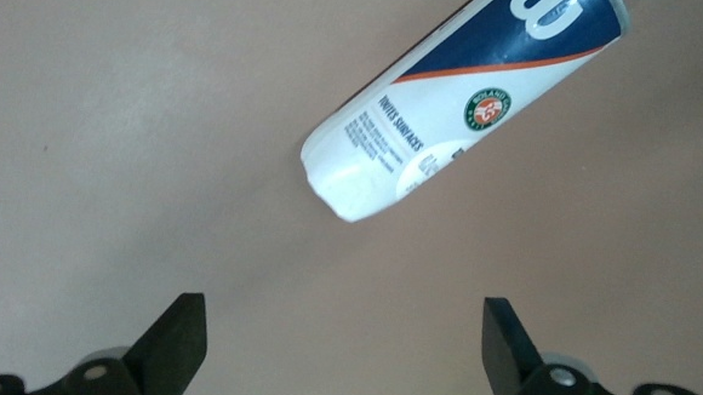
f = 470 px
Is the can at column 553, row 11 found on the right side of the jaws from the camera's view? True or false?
True
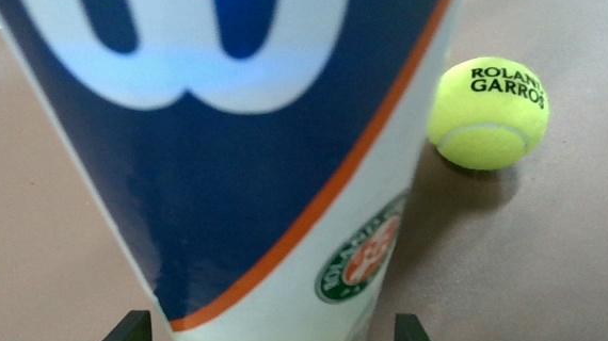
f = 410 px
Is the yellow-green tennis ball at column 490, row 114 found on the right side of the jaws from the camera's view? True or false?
True
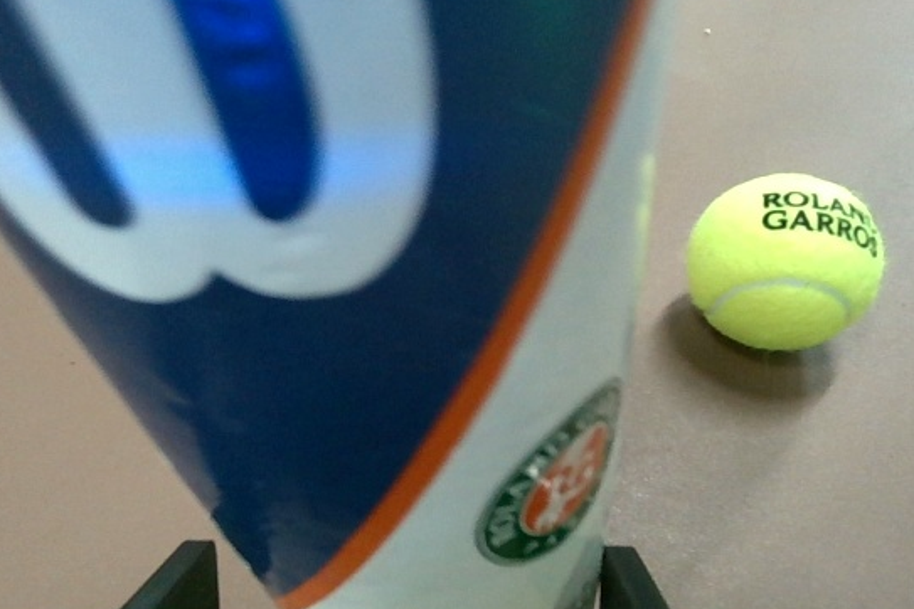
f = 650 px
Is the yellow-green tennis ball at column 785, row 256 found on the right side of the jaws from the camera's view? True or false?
True
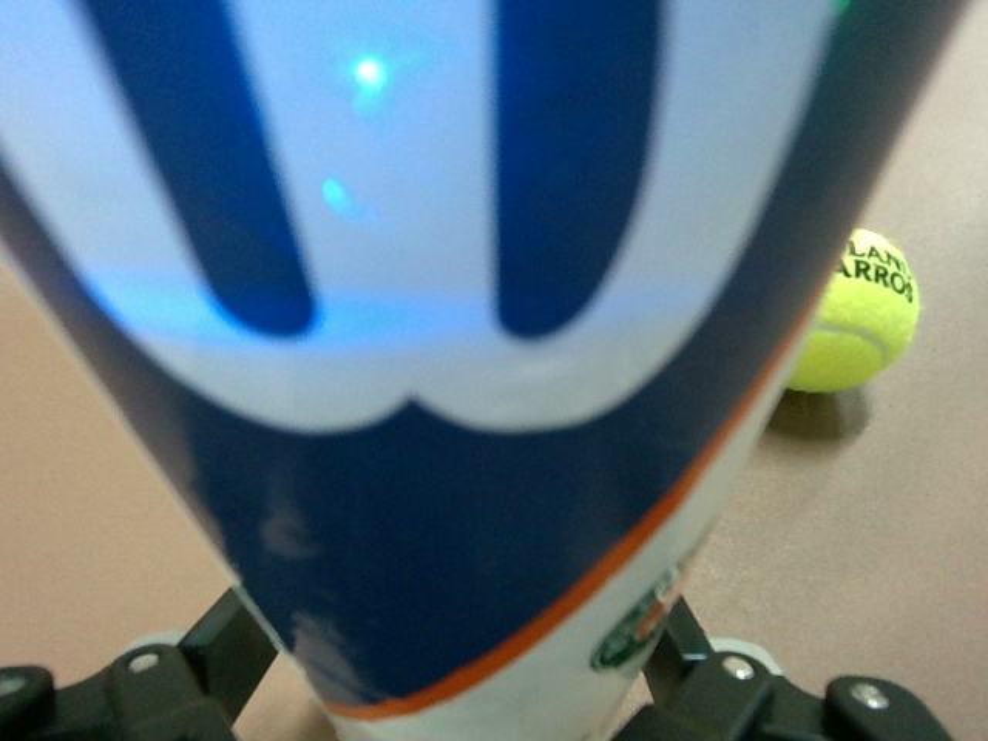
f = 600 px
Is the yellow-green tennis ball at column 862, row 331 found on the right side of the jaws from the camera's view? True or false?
True
